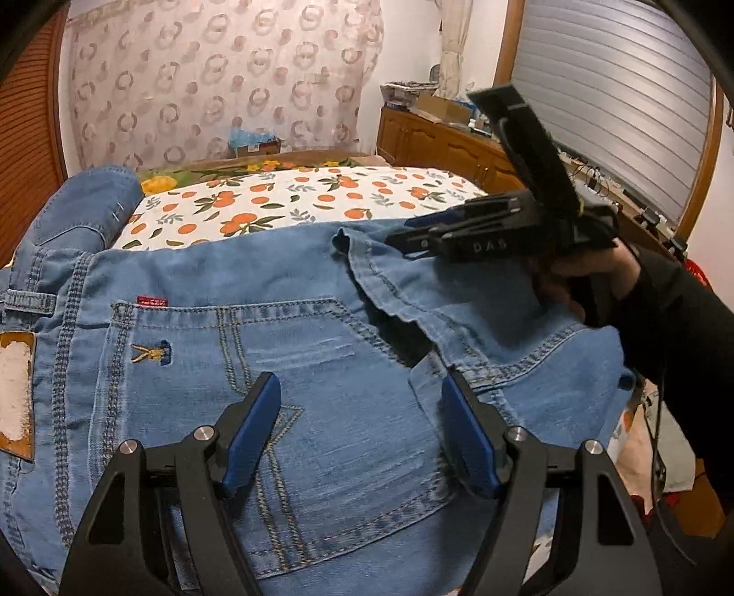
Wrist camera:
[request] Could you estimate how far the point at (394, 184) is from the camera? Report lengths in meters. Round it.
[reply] 0.36 m
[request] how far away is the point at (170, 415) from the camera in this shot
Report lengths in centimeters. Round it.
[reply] 9 cm
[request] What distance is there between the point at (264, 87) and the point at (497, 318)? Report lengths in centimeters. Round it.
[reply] 205 cm
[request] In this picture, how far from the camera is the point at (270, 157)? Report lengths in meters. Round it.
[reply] 1.23 m
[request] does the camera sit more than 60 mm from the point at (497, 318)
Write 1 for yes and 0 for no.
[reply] 1
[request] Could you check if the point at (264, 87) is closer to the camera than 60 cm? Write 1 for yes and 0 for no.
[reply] 0
